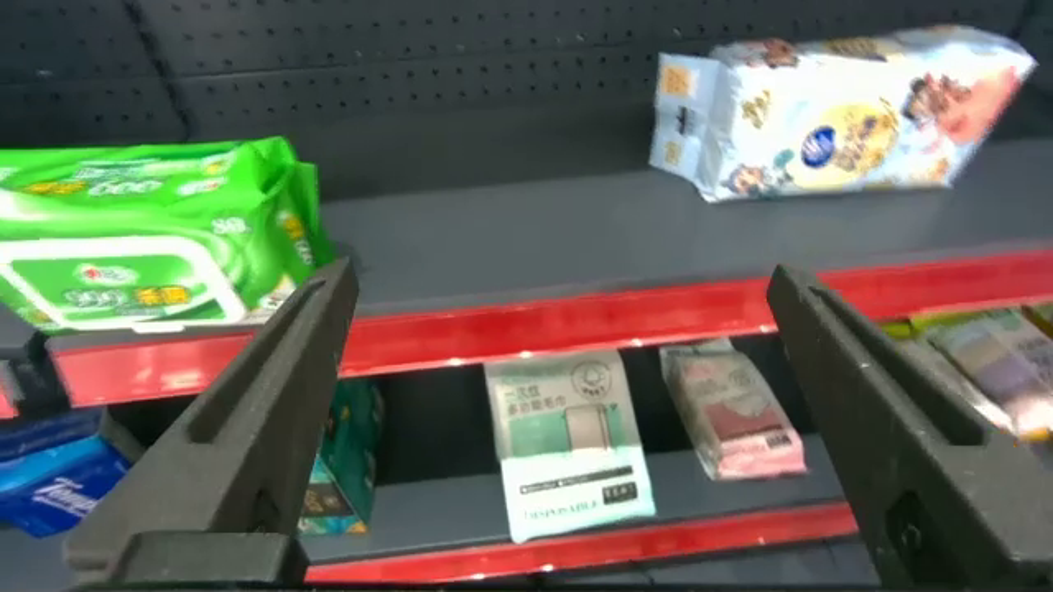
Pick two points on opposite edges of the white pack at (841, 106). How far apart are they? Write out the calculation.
Physical span ≈ 10.9 cm
Edges: (837, 40), (848, 189)
Span in the image = √((848 − 837)² + (189 − 40)²) = 149 px
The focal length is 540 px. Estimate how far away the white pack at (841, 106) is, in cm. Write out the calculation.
Distance from the camera = focal length × physical span / span in the image = 540 × 10.9 / 149 = 39.5 cm
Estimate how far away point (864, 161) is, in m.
0.401
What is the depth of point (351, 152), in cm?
51.7
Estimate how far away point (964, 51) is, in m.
0.366
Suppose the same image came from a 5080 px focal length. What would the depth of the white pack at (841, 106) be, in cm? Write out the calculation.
Distance from the camera = focal length × physical span / span in the image = 5080 × 10.9 / 149 = 371.6 cm
